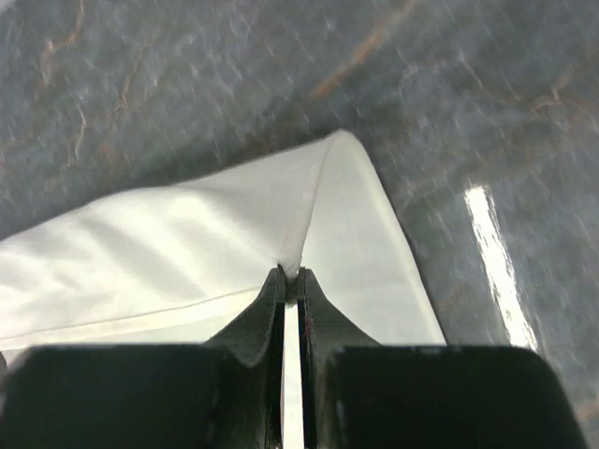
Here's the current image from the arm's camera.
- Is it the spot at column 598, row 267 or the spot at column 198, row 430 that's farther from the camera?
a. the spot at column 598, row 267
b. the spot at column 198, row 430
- a.
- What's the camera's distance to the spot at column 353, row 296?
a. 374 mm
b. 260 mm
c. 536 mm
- b.
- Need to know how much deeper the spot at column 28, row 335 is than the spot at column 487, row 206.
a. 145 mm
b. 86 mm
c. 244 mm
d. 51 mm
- a.
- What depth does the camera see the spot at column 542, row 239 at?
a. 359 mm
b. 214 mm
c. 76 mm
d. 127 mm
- b.
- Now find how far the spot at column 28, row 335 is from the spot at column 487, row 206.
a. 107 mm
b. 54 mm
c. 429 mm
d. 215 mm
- c.
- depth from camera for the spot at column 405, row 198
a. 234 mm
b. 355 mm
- a.
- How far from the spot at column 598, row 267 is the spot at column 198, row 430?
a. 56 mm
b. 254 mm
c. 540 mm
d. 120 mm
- b.
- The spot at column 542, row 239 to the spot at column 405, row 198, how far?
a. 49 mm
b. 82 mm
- b.
